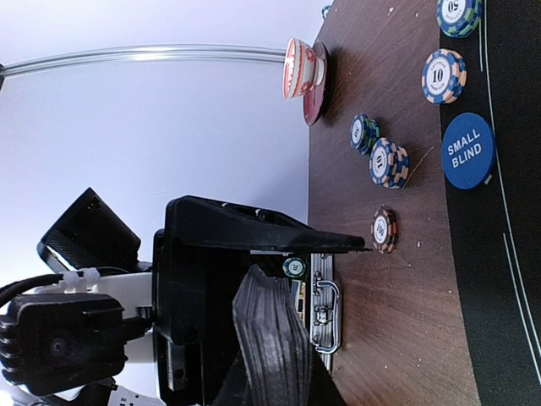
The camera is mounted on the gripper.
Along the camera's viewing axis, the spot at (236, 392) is 2.4 inches out.
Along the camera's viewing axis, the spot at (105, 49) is 23.5 inches out.
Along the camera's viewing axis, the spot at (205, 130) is 24.8 inches out.
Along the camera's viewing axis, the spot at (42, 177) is 21.9 inches out.
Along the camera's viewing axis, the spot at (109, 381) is 13.1 inches out.
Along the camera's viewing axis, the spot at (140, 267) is 7.5 inches out.
